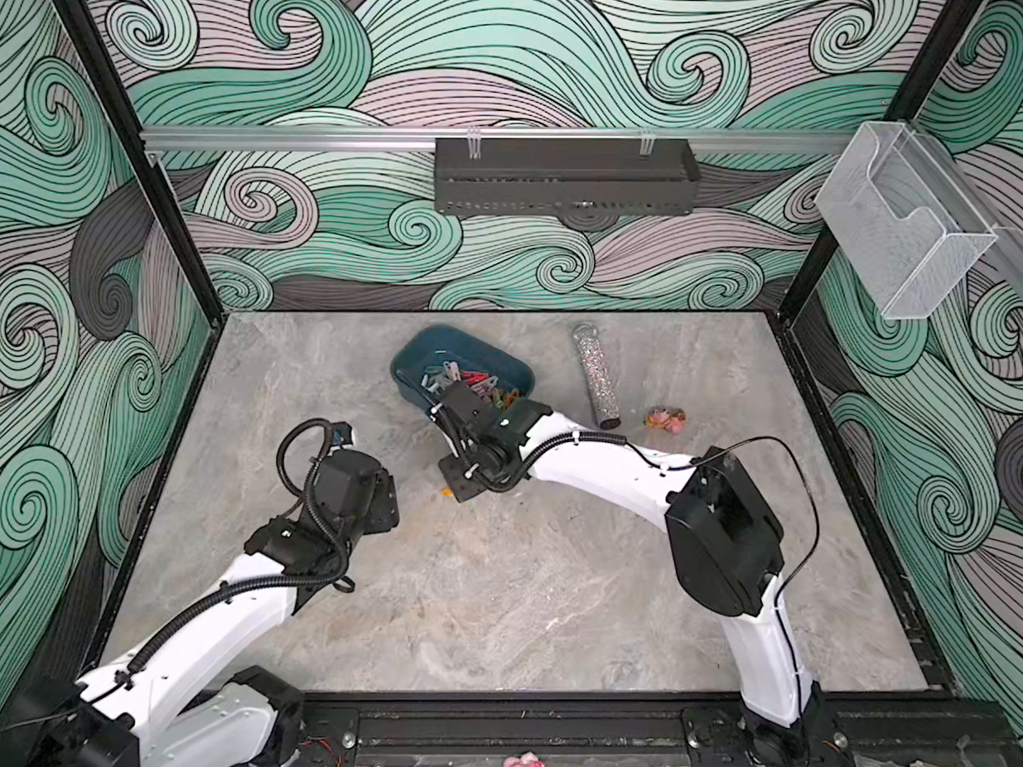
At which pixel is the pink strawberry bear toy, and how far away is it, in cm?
(673, 419), 102.3 cm
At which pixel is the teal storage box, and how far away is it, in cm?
(419, 349), 110.4 cm
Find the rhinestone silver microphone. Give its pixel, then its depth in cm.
(586, 334), 114.4 cm
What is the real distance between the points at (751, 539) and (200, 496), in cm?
81.6
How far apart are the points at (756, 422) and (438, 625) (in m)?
0.646
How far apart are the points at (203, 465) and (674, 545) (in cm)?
79.6
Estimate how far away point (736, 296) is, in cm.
125.0
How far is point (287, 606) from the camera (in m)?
0.563
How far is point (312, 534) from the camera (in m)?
0.623
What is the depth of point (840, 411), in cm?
111.0
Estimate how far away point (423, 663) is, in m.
0.815
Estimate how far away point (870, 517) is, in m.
1.006
